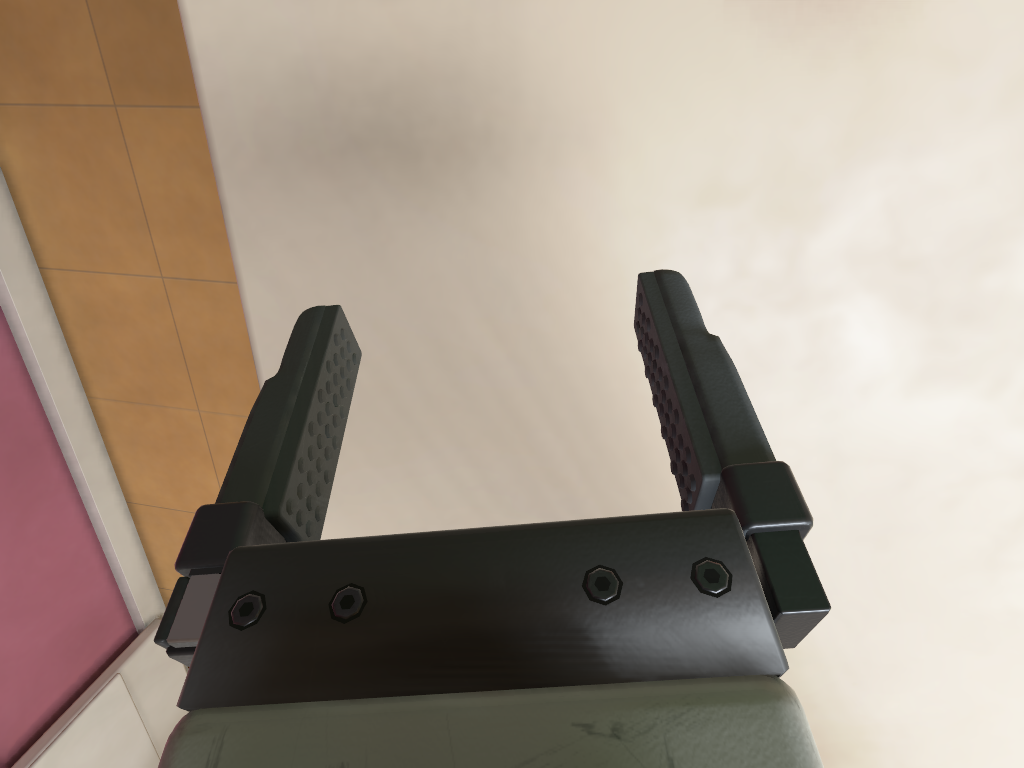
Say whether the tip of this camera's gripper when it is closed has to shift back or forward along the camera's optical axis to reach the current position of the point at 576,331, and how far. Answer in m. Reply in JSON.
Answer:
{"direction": "forward", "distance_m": 0.168}

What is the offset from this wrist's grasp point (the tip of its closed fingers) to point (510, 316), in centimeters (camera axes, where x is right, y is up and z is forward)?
(0.4, 2.1, 17.2)

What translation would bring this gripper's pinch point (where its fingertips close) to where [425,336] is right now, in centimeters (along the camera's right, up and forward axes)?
(-4.7, 1.1, 18.8)

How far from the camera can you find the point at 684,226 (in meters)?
0.263

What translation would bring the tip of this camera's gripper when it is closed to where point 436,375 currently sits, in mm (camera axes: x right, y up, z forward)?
(-42, -12, 198)

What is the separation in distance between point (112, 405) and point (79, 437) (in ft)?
0.475

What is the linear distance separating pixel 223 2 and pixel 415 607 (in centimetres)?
31.8

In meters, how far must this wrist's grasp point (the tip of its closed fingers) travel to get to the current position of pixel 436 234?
0.176

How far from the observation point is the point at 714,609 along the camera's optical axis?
61 mm

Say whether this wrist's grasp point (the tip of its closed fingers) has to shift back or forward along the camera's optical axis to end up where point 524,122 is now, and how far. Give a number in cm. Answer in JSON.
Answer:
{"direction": "forward", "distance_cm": 12.8}

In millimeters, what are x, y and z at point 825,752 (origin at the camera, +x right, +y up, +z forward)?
(237, -278, 401)

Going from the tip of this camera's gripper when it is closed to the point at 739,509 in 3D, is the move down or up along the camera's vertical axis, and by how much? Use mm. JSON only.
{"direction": "down", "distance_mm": 35}

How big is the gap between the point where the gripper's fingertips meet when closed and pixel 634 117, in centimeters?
17.1

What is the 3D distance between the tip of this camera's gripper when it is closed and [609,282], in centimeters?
16.7

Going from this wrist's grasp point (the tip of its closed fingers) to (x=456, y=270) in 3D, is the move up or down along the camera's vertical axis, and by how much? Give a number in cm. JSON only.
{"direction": "up", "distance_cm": 4.6}

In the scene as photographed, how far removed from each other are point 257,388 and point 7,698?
123.0cm

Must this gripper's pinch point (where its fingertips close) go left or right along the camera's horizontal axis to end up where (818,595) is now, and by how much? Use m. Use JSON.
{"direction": "right", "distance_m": 0.046}

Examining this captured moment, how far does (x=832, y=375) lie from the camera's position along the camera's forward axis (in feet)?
0.919

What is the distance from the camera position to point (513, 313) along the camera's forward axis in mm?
300

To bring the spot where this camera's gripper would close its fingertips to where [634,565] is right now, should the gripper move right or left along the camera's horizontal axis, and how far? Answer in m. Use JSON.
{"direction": "right", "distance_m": 0.020}
